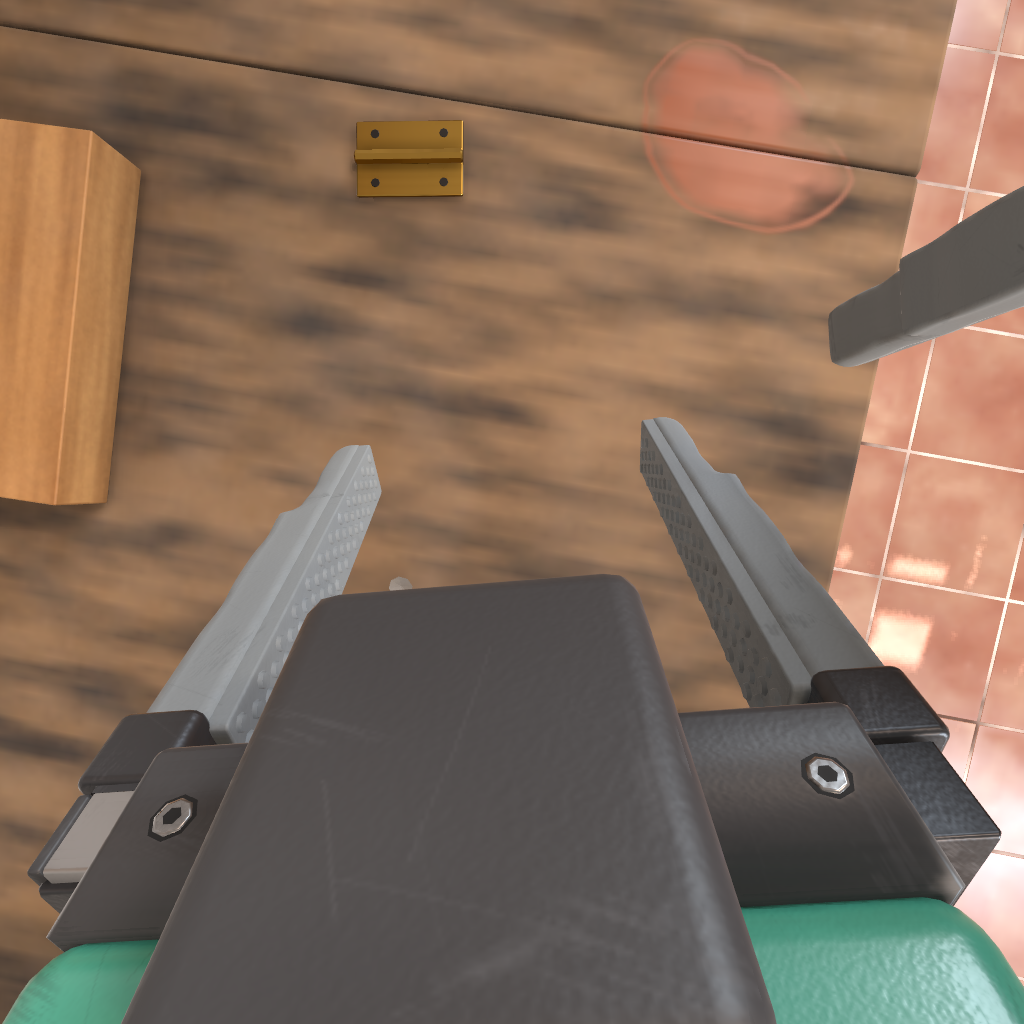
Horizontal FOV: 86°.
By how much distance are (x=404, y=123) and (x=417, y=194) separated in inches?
1.28

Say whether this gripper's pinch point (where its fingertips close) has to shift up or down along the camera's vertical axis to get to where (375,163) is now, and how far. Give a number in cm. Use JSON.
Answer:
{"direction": "up", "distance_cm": 14.4}

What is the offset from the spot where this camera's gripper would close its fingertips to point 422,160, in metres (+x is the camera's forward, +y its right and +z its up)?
(0.083, -0.040, 0.144)

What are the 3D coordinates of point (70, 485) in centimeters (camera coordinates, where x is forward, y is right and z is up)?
(24.5, -19.8, 1.2)

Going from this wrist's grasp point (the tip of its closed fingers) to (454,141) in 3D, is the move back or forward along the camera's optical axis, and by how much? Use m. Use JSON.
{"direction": "forward", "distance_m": 0.084}

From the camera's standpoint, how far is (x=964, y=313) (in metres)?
0.112

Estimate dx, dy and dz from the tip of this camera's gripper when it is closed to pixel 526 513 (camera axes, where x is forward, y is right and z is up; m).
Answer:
(0.094, 0.008, -0.018)

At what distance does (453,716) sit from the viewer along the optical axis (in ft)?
0.126

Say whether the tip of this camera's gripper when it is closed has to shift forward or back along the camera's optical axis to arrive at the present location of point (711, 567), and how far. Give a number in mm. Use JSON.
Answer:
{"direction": "back", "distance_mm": 62}

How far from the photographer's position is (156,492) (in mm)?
267

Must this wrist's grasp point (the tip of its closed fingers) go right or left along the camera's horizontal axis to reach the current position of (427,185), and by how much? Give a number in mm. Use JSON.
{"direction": "left", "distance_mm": 38}

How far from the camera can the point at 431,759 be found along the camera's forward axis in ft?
0.117

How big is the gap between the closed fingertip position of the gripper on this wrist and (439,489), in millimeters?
101

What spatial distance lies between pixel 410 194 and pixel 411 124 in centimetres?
3.1

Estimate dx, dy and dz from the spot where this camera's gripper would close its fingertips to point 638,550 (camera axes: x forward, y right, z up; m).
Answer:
(0.093, 0.062, -0.035)

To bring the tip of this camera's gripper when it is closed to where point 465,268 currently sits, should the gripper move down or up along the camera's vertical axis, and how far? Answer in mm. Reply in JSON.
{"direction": "up", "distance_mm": 98}

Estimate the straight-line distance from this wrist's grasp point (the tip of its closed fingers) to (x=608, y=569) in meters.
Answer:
0.115

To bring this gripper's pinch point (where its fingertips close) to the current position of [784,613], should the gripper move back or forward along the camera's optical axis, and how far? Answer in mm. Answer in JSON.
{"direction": "back", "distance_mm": 80}

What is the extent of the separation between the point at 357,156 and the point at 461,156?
0.048 meters

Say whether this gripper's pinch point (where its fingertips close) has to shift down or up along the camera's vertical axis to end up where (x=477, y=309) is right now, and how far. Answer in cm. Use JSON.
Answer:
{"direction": "up", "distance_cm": 7.9}
